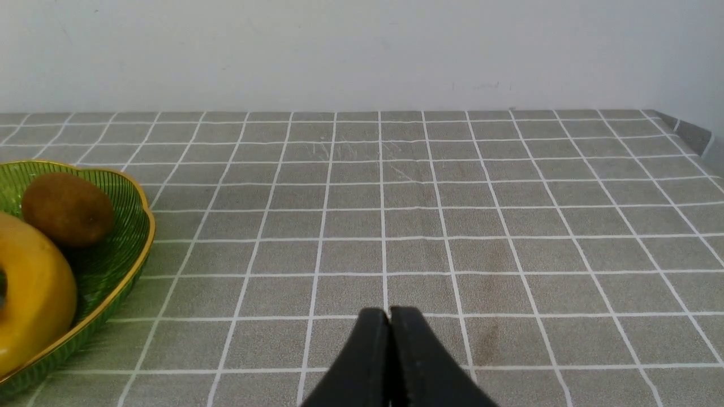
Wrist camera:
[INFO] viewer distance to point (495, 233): 0.423 meters
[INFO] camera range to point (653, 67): 0.579 meters
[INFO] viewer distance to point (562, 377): 0.309 meters
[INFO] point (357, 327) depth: 0.103 meters
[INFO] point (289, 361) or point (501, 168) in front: point (289, 361)
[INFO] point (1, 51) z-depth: 0.571 meters
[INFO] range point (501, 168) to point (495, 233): 0.107 meters
